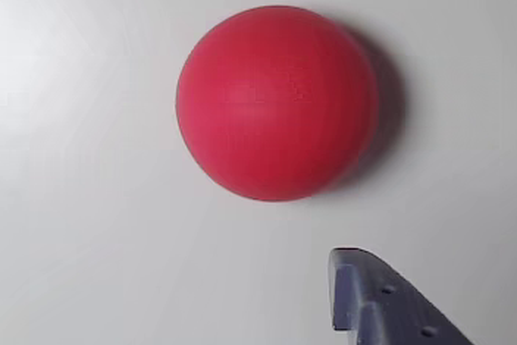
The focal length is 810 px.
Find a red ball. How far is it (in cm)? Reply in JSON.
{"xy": [276, 102], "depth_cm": 22.2}
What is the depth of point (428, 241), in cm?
28.0
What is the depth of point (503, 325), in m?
0.28
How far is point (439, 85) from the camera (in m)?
0.28
